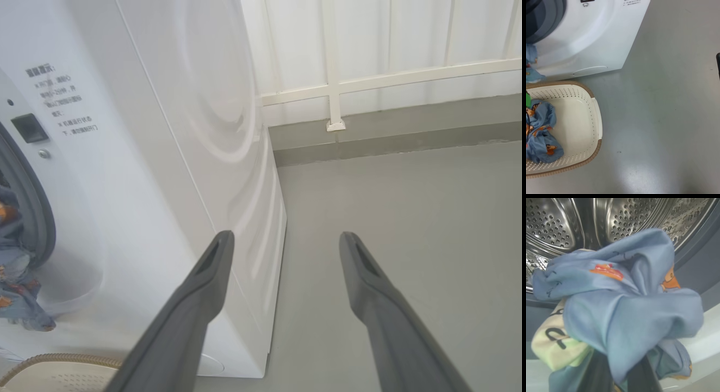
1. camera to pixel 110,154 distance pls
[millimeters] Answer in JSON.
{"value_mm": 208}
2. How far into the scene is the railing located at 421,74, counting from the camera in millimeters? Answer in JSON.
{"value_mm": 939}
3. If I'm looking through this camera, how far away is pixel 360,37 in millimeters? Answer in JSON.
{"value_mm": 951}
4. Estimate the real-world distance between the railing located at 421,74 and pixel 120,334. [millimeters] Answer in JSON.
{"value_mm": 1147}
5. Which of these is closer to the viewer: pixel 160,105 or pixel 120,334? Answer in JSON.
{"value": "pixel 160,105"}
